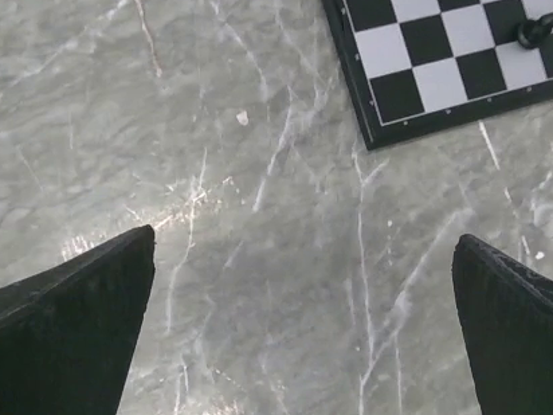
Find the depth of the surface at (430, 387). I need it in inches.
15.5
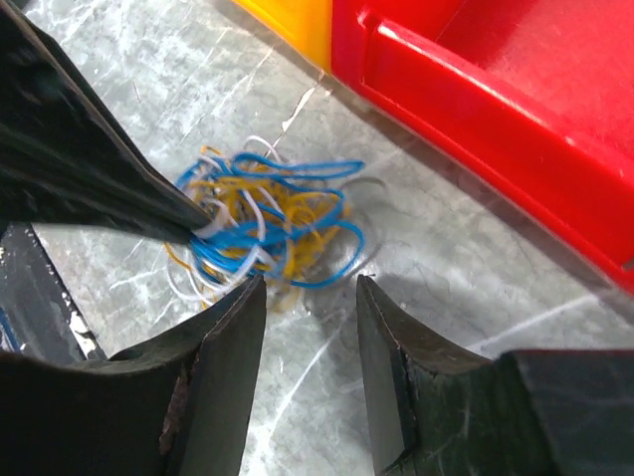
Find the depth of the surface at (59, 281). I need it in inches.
10.1
